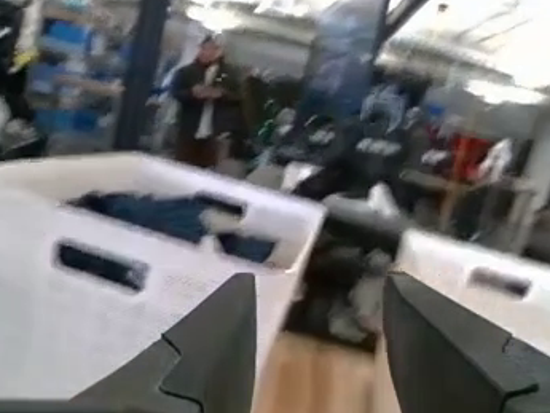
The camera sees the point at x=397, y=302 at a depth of 9.2cm.
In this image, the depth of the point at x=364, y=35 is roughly 113.5cm.
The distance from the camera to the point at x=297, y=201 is 72.7cm.
